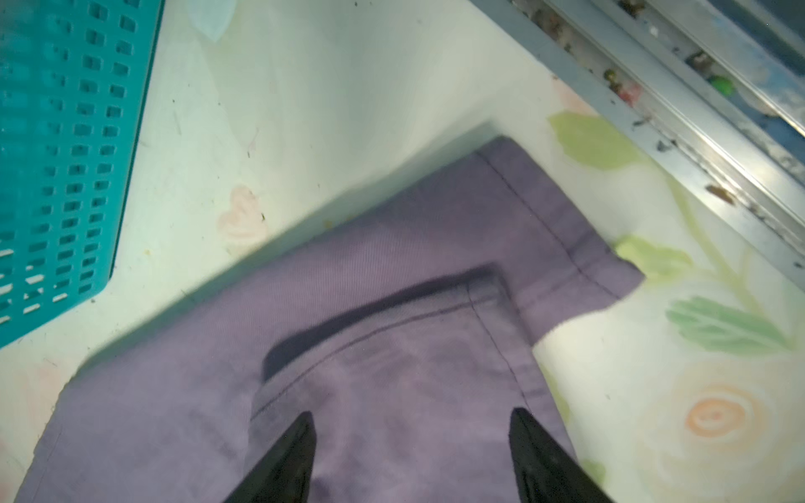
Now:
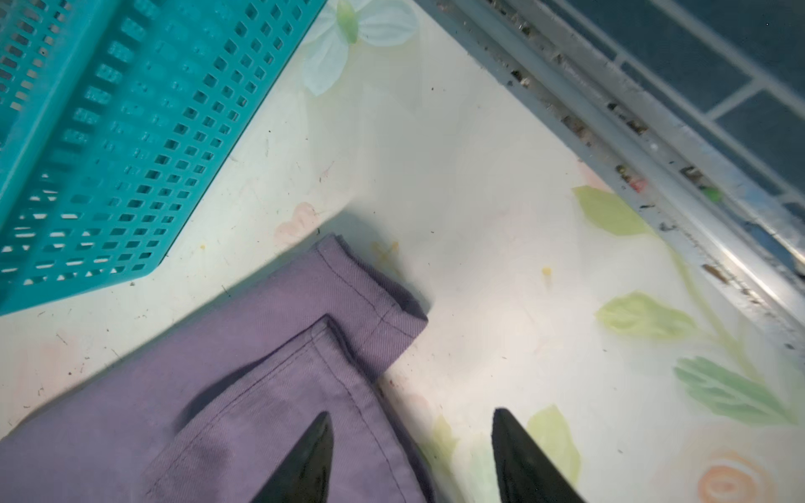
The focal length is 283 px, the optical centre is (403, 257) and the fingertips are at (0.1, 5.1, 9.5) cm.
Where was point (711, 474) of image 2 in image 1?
[700, 407]
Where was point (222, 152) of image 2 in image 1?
[125, 141]
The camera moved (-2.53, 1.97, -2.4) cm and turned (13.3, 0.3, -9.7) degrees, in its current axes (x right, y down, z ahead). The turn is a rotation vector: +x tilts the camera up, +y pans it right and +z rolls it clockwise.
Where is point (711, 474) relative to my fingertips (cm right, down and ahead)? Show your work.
In image 1: (700, 407)
Lens distortion: small
Corrected for the turn = (700, 407) rotated by (-13.3, -0.3, 9.7) degrees = (715, 566)
Disparity in y = 566 - 474 = 92 px
Pixels from centre = 566 - 257 = 309 px
Depth = (focal length · move down - pixels from centre · move ahead) / disparity = (283 · 1.97 - 309 · (-2.4)) / 92 = (557.51 - (-741.6)) / 92 = 1299.11 / 92 = 14.1 cm
Right of the camera ≈ 15.4 cm
Down from the camera ≈ 10.1 cm
From the fingertips = (right, down, depth) - fingertips = (15.4, 10.1, 14.1) - (0.1, 5.1, 9.5) = (15.3, 5.0, 4.6) cm
Is that point where the fingertips would close? no
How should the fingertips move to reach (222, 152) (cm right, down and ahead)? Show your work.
In image 1: (125, 141)
Lens distortion: small
Corrected for the turn = (125, 141) rotated by (-13.3, -0.3, 9.7) degrees = (161, 171)
Disparity in x = 161 - 222 = -61 px
Pixels from centre = 161 - 403 = -242 px
Depth = (focal length · move right - pixels from centre · move ahead) / disparity = (283 · (-2.53) - (-242) · (-2.4)) / (-61) = (-715.99 - 580.8) / (-61) = -1296.79 / (-61) = 21.3 cm
Right of the camera ≈ -13.7 cm
Down from the camera ≈ -7.4 cm
From the fingertips = (right, down, depth) - fingertips = (-13.7, -7.4, 21.3) - (0.1, 5.1, 9.5) = (-13.8, -12.5, 11.8) cm
Is that point where the fingertips would close? no
